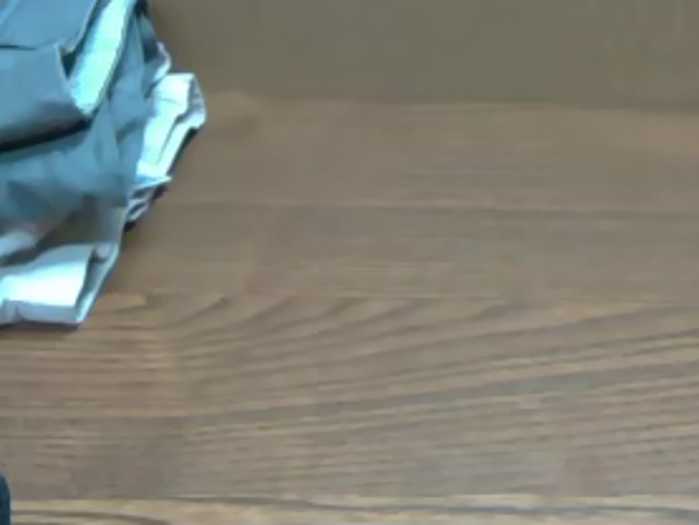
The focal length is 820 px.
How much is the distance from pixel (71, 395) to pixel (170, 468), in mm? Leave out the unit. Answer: 61
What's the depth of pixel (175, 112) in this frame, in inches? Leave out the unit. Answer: 20.8
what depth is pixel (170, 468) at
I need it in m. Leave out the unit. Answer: 0.317
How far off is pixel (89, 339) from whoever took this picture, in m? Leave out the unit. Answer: 0.377
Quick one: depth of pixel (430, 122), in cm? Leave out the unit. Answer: 58.0
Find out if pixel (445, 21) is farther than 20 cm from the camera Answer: Yep
